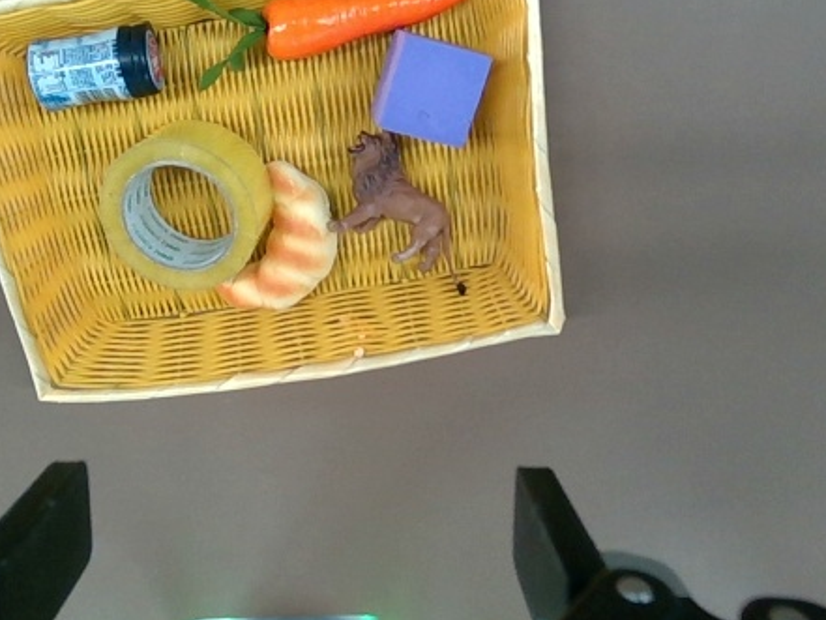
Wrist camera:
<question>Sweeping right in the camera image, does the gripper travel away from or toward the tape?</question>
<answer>away from</answer>
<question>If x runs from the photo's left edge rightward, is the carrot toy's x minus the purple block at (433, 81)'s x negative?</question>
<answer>yes</answer>
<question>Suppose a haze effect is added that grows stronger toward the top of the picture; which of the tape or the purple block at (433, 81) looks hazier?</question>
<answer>the purple block</answer>
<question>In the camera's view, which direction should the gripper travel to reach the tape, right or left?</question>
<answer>left</answer>
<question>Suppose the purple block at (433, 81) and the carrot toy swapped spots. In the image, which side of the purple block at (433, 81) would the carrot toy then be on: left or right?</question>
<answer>right</answer>
